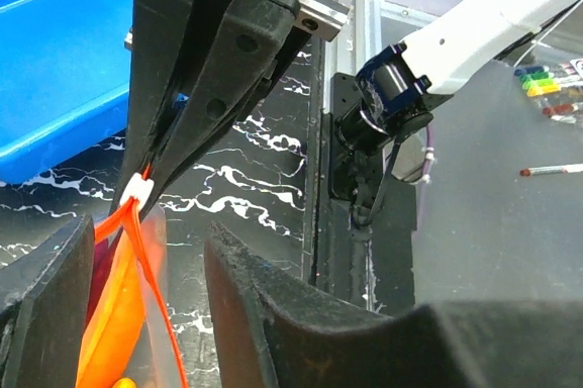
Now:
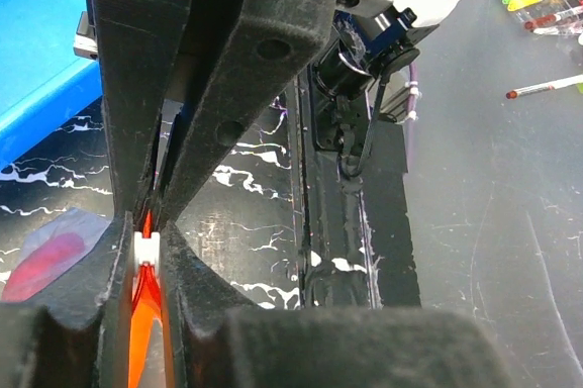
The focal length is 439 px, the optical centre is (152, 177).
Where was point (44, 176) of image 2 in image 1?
[78, 184]
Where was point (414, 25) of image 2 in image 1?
[429, 91]
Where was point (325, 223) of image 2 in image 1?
[332, 266]
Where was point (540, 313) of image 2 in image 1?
hidden
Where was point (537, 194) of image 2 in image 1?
[544, 270]
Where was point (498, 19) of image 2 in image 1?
[518, 102]
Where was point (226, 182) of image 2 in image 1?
[243, 214]
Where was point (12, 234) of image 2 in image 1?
[41, 232]
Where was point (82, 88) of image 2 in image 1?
[120, 110]
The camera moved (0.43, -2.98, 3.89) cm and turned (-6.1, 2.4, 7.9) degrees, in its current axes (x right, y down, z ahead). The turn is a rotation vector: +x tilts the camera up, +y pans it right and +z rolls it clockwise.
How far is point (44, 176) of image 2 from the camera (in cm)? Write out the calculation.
Match in image 1: (78, 184)
Lens distortion: small
Without the rotation = (78, 184) rotated by (6.1, -2.4, -7.9) degrees = (57, 149)
Disparity in y = 149 - 176 = -27 px
Pixels from centre = 149 - 177 = -28 px
Depth = (focal length · move down - pixels from centre · move ahead) / disparity = (439 · (-2.98) - (-28) · 3.89) / (-27) = (-1308.22 - (-108.92)) / (-27) = -1199.3 / (-27) = 44.4 cm
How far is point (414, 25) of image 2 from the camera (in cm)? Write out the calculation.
Match in image 1: (429, 91)
Lens distortion: small
Without the rotation = (429, 91) rotated by (6.1, -2.4, -7.9) degrees = (395, 7)
Disparity in x = 395 - 414 = -19 px
Pixels from centre = 395 - 152 = 243 px
Depth = (focal length · move right - pixels from centre · move ahead) / disparity = (439 · 0.43 - 243 · 3.89) / (-19) = (188.77 - 945.27) / (-19) = -756.5 / (-19) = 39.8 cm
